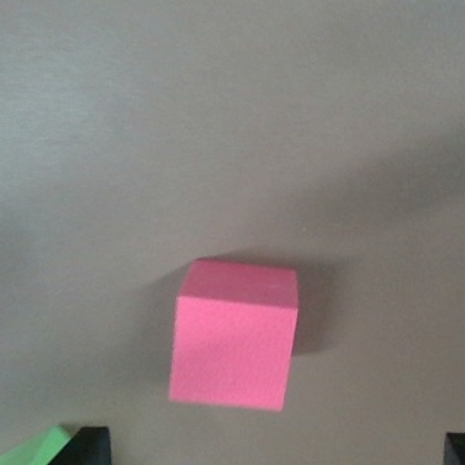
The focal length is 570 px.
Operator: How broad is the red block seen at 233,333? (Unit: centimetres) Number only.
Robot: 6.0
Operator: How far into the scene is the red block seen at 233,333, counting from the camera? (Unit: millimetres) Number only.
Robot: 288
